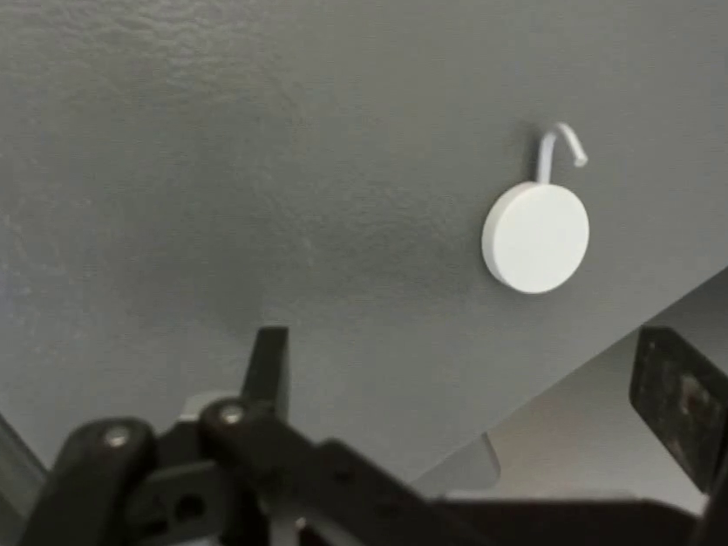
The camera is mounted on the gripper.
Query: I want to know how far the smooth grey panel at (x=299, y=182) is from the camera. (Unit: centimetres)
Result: Somewhere near 17.2 centimetres.
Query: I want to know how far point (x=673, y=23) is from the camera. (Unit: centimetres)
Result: Somewhere near 20.0 centimetres.
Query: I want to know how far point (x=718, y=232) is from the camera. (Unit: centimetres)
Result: Somewhere near 22.8 centimetres.
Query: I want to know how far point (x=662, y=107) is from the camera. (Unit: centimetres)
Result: Somewhere near 20.6 centimetres.
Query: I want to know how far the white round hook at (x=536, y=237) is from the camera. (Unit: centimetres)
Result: Somewhere near 19.5 centimetres.
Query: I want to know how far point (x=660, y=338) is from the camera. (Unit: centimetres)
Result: Somewhere near 15.1 centimetres.
